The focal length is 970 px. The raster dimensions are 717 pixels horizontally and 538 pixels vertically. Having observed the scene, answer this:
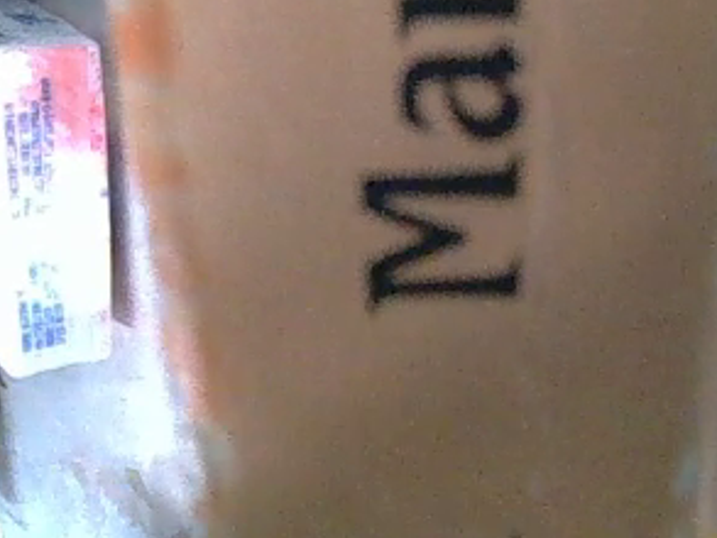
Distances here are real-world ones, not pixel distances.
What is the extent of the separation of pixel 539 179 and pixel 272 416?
0.016m

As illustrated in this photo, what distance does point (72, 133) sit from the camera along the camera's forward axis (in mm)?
219

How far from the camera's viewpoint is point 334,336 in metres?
0.043

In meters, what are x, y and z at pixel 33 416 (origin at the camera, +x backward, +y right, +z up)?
(-0.307, -0.097, -0.044)

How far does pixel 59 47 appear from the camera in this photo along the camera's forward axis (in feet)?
0.691

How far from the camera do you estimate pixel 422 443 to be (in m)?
0.045

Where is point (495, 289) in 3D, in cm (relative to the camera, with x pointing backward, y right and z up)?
(-4.2, 0.6, -0.1)

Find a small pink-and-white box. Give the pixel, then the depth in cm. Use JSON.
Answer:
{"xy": [33, 184], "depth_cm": 22.0}

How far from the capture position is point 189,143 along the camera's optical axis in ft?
0.130

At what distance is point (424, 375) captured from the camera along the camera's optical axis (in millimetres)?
44

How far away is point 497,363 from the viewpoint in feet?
0.142

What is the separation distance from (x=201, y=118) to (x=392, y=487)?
1.9cm

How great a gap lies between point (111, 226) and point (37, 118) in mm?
33

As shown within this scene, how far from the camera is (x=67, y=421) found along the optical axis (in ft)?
0.936

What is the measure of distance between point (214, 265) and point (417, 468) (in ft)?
0.044
